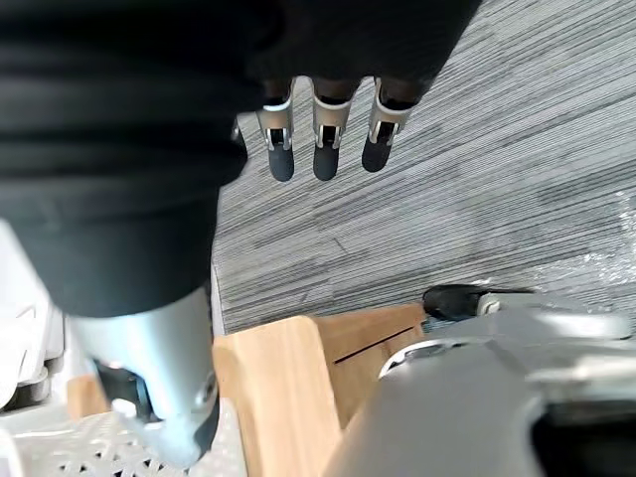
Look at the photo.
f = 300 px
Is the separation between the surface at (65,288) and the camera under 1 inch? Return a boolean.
False

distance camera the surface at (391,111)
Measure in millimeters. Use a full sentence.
The estimated depth of the surface at (391,111) from the camera is 130 millimeters.

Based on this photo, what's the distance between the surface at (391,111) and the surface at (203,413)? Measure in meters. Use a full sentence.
The 3D distance between the surface at (391,111) and the surface at (203,413) comes to 0.130 meters.

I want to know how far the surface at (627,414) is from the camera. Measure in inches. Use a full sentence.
The surface at (627,414) has a depth from the camera of 3.8 inches.

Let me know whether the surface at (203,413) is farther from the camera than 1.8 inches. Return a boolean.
True

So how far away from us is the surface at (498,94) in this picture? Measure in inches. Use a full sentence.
From where the picture was taken, the surface at (498,94) is about 22.1 inches away.

